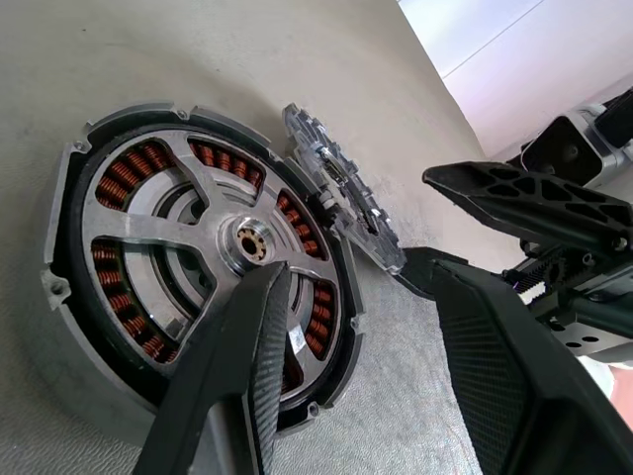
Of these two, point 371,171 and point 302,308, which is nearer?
point 302,308

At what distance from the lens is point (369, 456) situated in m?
0.139

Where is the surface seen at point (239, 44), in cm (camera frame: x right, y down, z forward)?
(-4.1, -10.7, 20.9)

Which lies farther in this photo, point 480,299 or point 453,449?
point 453,449

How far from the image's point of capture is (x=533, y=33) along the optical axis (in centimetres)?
90.8

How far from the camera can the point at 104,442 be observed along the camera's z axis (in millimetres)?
80

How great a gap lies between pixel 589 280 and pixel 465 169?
0.063 metres

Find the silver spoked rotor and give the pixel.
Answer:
(243,242)

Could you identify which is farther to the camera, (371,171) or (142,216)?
(371,171)

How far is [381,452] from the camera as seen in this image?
0.144 meters

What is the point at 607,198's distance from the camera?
151 millimetres

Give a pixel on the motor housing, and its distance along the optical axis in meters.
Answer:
(94,326), 0.077 meters

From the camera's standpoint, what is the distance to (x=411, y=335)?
19.9cm

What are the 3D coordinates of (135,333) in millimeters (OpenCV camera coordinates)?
(-39, 20, 83)

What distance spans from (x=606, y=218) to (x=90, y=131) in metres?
0.169

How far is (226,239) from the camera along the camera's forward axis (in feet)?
0.364

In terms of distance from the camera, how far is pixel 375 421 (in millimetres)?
150

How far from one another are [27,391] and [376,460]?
0.373 ft

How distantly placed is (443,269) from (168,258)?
0.230 ft
